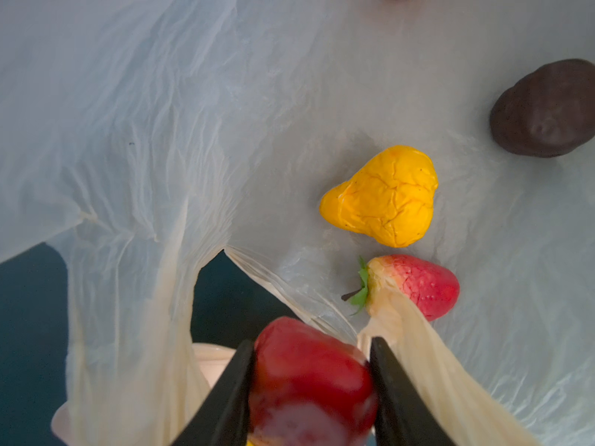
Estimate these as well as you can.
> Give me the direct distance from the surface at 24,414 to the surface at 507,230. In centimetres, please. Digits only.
45.8
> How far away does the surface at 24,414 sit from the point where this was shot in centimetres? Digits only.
24.7
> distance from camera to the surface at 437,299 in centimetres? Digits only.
17.2
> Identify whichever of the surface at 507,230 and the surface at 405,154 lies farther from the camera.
surface at 507,230
